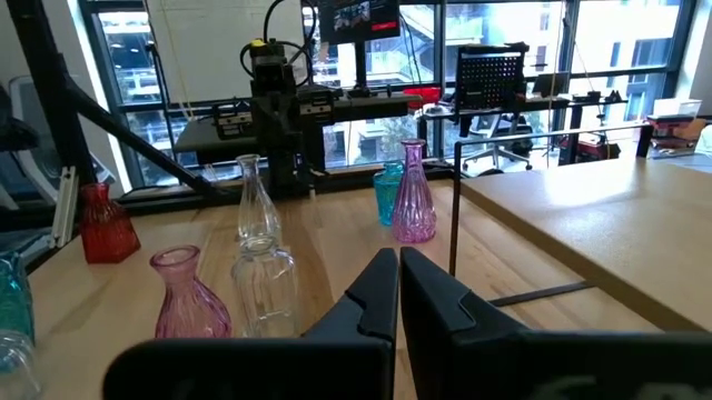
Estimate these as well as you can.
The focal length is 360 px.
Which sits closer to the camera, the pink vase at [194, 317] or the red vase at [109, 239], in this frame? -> the pink vase
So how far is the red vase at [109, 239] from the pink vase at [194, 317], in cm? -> ~31.8 cm
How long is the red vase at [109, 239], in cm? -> ~11.7 cm
